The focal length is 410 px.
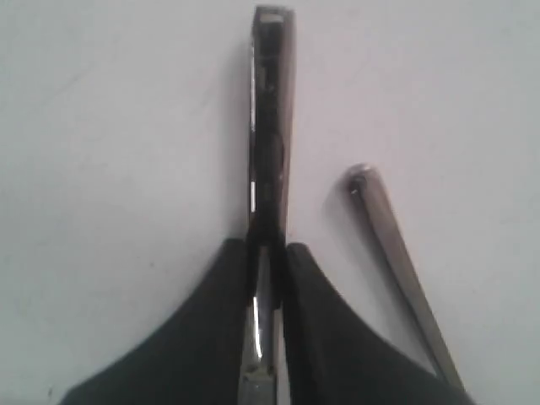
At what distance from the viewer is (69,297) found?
11.2cm

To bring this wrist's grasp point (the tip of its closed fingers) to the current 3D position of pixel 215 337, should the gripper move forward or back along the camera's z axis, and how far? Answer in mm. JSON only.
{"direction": "back", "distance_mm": 42}

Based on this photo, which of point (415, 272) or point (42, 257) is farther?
point (415, 272)

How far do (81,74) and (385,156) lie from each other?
0.266 feet

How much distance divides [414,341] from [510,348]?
3.9 cm

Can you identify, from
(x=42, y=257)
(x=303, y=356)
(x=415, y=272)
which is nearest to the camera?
(x=303, y=356)

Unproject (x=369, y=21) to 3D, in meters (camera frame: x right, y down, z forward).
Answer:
(0.025, -0.041, 0.105)

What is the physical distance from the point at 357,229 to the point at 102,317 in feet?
0.250

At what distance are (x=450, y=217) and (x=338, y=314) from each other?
5.8cm

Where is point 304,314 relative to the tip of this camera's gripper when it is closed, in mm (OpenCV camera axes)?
(8, -4, -31)

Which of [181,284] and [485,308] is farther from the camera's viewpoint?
[485,308]

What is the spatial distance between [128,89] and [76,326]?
0.217ft

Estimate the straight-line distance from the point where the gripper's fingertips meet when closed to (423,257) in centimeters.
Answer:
5.0

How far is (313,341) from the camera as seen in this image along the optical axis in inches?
3.11

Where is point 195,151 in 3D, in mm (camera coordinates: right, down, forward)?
(-19, -9, 107)

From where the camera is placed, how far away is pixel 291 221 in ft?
0.388

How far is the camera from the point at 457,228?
13.0 cm

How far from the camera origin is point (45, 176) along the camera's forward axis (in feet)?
0.336

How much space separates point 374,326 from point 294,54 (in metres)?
0.089

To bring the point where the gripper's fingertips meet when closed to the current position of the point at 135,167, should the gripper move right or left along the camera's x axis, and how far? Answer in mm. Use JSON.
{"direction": "left", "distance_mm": 33}

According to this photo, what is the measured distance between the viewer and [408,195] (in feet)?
0.404

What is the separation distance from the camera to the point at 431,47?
0.363 feet

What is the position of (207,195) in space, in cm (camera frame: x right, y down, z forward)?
(-1.6, 0.3, 11.1)

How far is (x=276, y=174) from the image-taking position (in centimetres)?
10.2

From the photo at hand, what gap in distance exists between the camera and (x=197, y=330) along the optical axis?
0.264 feet

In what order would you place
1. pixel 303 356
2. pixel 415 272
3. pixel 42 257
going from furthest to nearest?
pixel 415 272 > pixel 42 257 > pixel 303 356
